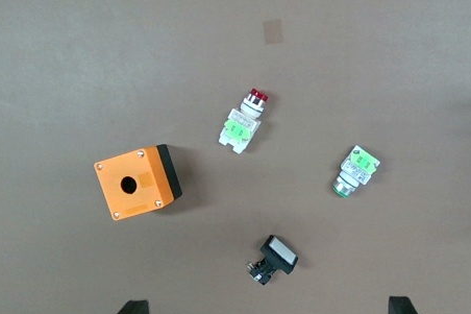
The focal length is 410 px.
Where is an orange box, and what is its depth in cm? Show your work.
Location: (140, 184)
Edges: (129, 153), (148, 211)
Apparent size = sqrt((148 - 129)^2 + (211 - 153)^2) = 61 px
Real size ≈ 7.6 cm
Distance from the camera = focal length * real size / apparent size = 410 * 7.6 / 61 = 51.1 cm
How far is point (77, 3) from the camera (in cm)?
53.8
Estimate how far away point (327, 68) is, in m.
0.520
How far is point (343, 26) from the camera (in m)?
0.511
